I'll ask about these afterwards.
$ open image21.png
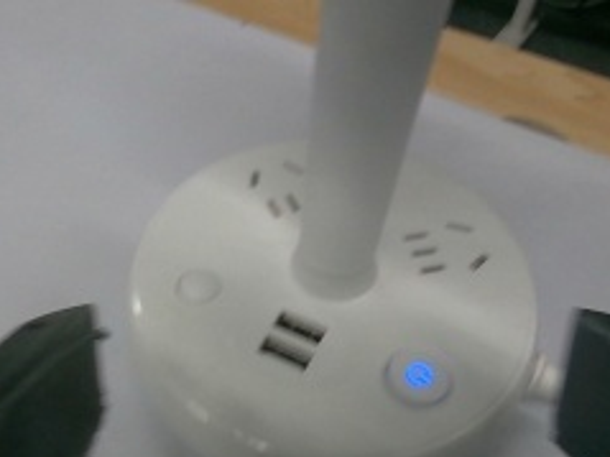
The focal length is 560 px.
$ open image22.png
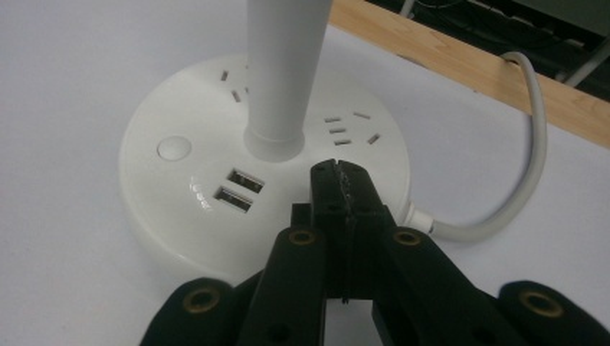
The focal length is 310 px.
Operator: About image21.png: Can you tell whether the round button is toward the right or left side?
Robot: right
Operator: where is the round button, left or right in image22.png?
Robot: left
